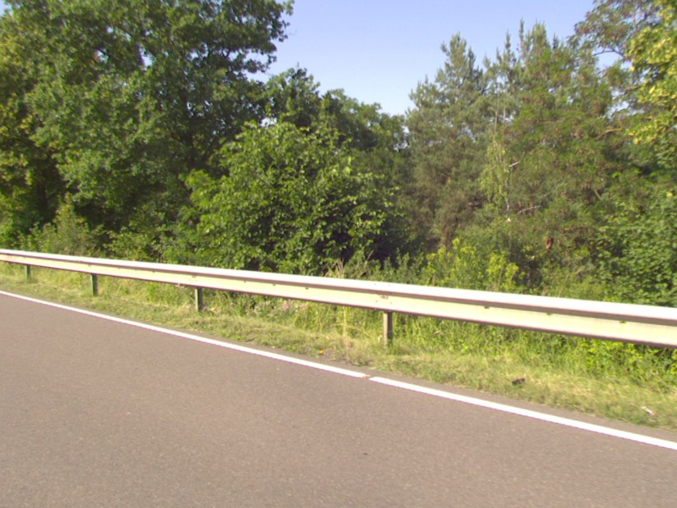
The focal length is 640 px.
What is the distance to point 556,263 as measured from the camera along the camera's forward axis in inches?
980

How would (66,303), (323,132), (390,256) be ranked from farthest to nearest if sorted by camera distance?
1. (323,132)
2. (390,256)
3. (66,303)

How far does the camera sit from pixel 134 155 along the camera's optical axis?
17.6m

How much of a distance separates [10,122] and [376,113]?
1634 cm

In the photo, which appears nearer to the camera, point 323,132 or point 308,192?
point 308,192

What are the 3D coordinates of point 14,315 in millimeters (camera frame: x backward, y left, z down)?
(-10737, 5173, 949)

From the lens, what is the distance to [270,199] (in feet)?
43.9

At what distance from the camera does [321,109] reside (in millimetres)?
16852

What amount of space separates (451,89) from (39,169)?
1891 cm

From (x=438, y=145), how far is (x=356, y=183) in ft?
58.2

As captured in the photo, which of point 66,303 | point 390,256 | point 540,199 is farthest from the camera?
point 540,199

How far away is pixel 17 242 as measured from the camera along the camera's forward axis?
2635 centimetres

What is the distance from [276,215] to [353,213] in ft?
5.70

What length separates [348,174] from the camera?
13260mm

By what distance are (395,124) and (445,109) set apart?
3454 mm

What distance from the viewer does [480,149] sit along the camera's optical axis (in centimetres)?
2756

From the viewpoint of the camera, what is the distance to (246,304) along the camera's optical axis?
12.5 m

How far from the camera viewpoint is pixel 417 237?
1467 cm

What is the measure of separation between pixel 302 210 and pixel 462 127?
63.3ft

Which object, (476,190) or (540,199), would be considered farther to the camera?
(476,190)

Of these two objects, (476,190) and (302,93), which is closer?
(302,93)

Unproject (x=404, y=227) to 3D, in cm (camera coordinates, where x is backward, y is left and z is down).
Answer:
(-1382, -145, -56)

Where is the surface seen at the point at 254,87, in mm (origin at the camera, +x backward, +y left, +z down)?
(-16521, 2169, -4206)
